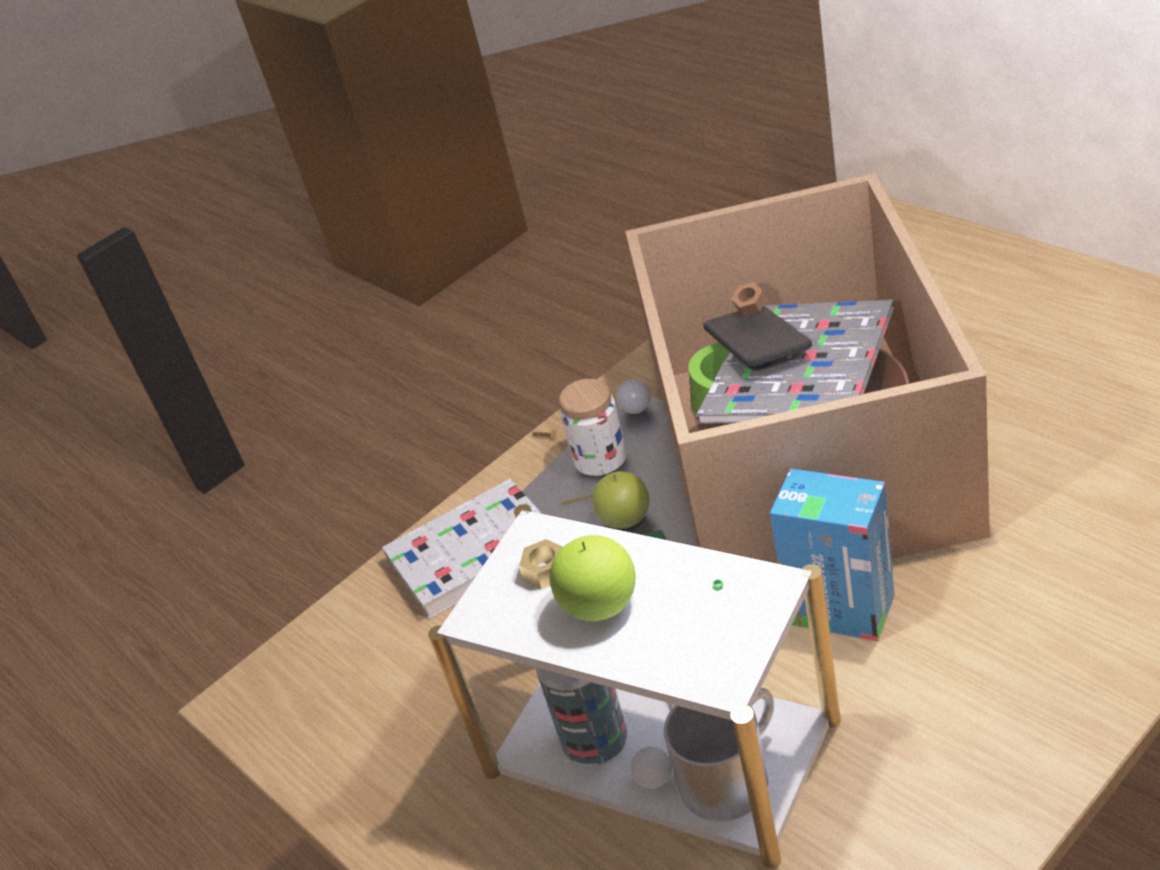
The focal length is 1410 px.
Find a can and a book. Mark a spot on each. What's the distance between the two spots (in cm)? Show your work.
Can: pixel (584, 717), depth ≈ 129.8 cm
Book: pixel (806, 371), depth ≈ 149.0 cm
Offset across the image ≈ 40.4 cm
Depth offset = 149.0 - 129.8 = 19.2 cm
Straight-line distance = √(offset across the image² + depth offset²) = √(40.4² + 19.2²) = 44.7 cm
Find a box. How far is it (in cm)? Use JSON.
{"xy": [839, 544], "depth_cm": 133.6}
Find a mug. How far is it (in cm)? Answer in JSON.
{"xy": [709, 744], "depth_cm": 133.0}
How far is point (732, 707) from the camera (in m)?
1.12
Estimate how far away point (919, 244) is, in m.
1.91
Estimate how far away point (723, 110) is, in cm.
369.3
